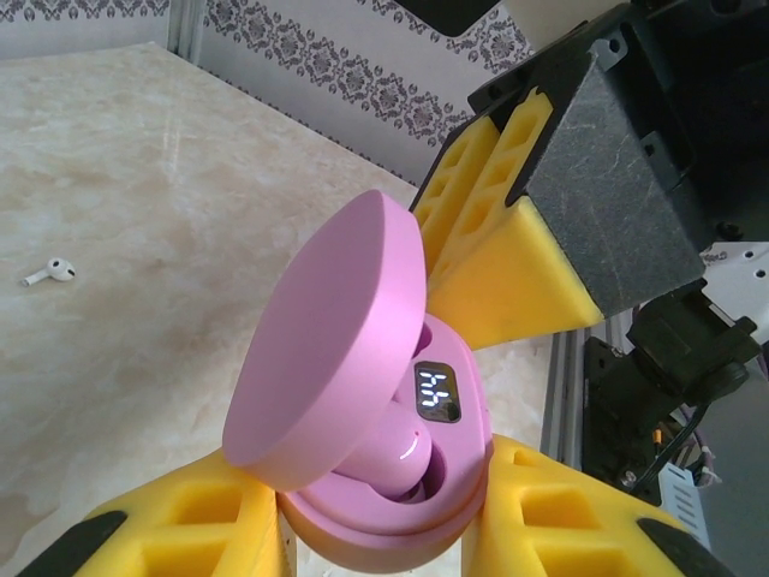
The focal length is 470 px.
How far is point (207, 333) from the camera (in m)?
0.36
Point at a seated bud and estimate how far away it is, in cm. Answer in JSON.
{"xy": [403, 453], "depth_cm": 7.3}
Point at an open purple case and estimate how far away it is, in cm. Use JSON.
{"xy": [397, 505], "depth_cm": 7.0}
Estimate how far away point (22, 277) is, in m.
0.34
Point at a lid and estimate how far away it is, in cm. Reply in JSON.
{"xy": [326, 326], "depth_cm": 6.6}
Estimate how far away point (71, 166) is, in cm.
44.8
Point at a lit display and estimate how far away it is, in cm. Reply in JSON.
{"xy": [436, 391], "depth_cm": 9.1}
